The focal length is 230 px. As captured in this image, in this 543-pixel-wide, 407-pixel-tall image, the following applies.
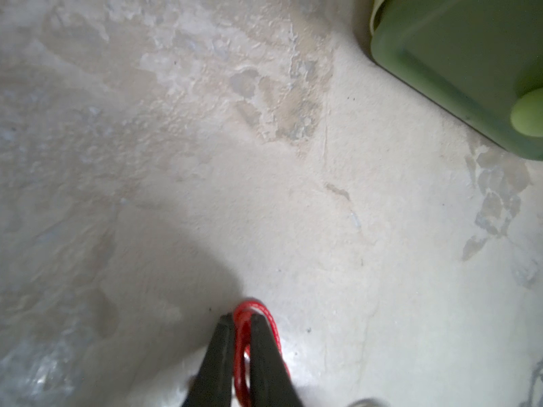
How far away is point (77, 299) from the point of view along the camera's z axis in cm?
7.0

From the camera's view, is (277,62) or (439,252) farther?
(439,252)

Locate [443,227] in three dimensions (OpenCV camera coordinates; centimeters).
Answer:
(11.4, 1.5, 16.9)

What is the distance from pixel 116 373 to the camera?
7.6 cm

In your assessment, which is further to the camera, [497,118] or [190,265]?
[497,118]

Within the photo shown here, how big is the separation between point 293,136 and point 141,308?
0.308 feet

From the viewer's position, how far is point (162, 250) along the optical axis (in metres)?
0.083

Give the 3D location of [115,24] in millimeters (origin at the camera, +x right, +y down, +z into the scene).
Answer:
(-56, -61, 74)

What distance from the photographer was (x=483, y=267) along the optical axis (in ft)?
0.633

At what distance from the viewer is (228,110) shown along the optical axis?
95 mm

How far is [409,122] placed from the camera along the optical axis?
15.0 cm

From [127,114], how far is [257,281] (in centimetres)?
8.2

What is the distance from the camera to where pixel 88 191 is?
0.071 m

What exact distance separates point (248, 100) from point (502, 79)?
0.435 feet

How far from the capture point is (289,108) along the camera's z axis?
0.110m

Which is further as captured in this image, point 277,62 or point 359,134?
point 359,134

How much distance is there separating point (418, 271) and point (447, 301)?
1.49 inches
